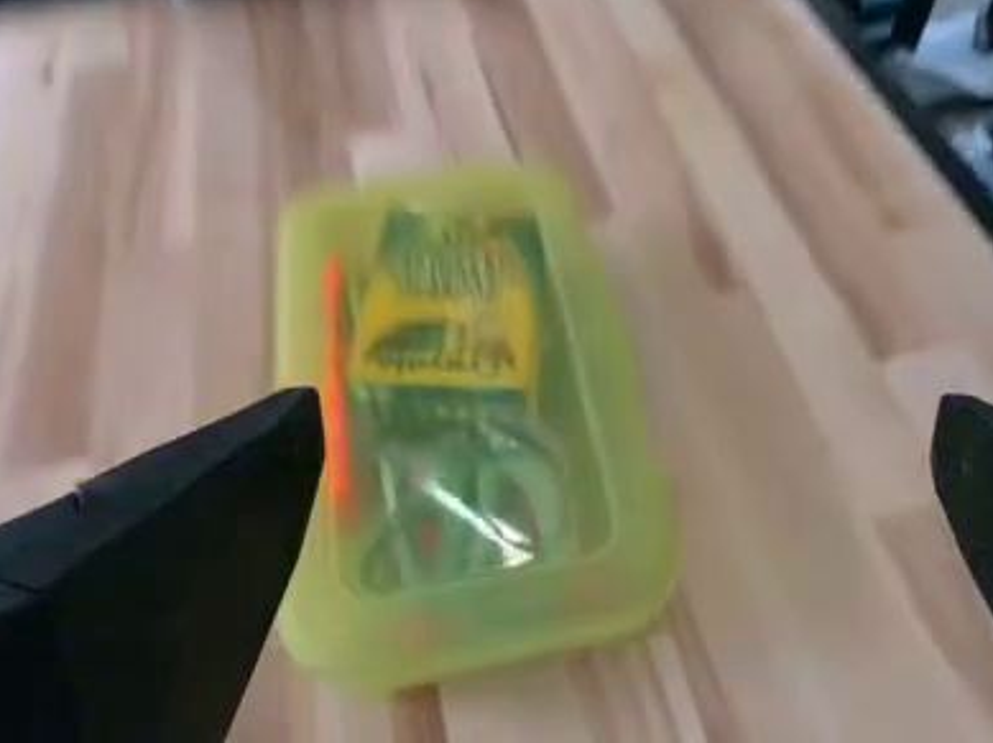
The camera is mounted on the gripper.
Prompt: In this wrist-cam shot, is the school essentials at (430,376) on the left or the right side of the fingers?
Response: Left.

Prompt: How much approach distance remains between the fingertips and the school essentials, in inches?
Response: Approx. 7.8 inches.

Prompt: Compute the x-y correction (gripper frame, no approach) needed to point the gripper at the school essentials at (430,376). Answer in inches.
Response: 2.6 inches to the left, 3.5 inches down.

